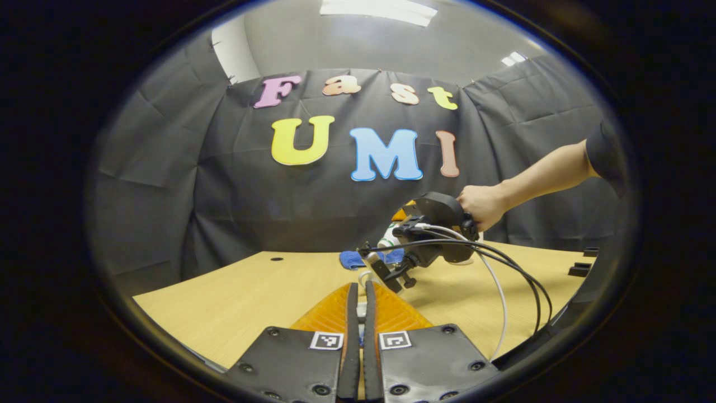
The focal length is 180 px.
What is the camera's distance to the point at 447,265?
0.537 metres

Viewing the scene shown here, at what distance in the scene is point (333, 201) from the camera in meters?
0.854

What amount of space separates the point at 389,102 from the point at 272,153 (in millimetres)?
797

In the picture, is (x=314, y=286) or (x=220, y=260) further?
(x=220, y=260)

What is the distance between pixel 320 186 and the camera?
854mm

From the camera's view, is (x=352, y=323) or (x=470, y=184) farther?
(x=470, y=184)

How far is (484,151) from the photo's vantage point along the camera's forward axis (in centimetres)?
90.5

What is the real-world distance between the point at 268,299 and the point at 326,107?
1094 mm

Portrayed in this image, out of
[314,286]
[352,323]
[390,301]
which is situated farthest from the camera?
[314,286]

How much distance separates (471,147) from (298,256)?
1.274m

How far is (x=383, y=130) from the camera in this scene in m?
0.915

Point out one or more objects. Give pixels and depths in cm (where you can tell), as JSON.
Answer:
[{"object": "lid", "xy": [362, 310], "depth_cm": 8.7}, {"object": "mat", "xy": [352, 258], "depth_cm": 62.2}, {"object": "bottle", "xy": [387, 242]}]

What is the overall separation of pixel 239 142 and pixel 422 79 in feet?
4.720

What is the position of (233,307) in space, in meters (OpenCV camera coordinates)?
(-0.271, 0.254, 0.245)

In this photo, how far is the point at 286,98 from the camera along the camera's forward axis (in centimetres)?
89.7

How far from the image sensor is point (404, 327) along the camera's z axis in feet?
0.218

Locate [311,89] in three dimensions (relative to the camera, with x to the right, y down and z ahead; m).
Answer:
(-0.313, -0.874, 0.924)

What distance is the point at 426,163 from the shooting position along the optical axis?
0.912 metres
